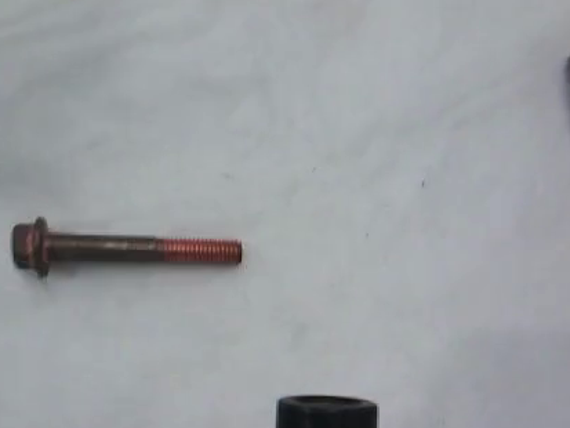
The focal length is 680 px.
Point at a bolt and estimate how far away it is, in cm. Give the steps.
Pixel: (39, 247)
Edges: (13, 247), (242, 247)
Span in pixels = 242 − 13 = 229 px
Actual span ≈ 7.4 cm
Distance from the camera = focal length × actual span / span in pixels = 680 × 7.4 / 229 = 22.0 cm
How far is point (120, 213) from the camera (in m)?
0.238
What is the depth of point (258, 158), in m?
0.245
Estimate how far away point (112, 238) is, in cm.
22.8
